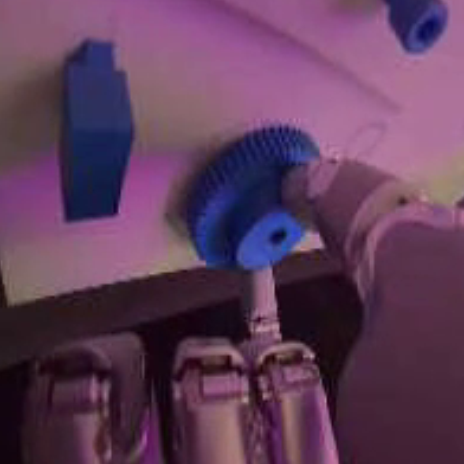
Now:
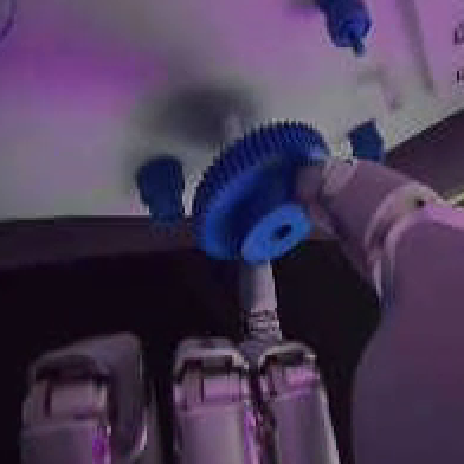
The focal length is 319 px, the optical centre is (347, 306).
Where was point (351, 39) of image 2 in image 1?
out of view
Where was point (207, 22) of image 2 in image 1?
[436, 135]
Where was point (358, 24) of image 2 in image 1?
out of view
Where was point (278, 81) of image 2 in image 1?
[452, 152]
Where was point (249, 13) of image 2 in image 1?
[452, 127]
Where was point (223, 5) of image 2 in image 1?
[444, 127]
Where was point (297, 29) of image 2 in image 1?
out of view
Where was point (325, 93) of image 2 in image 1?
out of view
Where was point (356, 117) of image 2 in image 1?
out of view
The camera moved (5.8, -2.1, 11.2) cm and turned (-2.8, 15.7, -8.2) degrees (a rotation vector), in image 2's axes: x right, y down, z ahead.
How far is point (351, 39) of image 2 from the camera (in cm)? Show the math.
In image 1: out of view, so can't triangulate
Depth by eye ≈ 8.6 cm
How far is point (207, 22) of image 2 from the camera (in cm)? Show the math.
In image 1: (436, 135)
Lens distortion: too large to triangulate
Depth by eye ≈ 7.5 cm
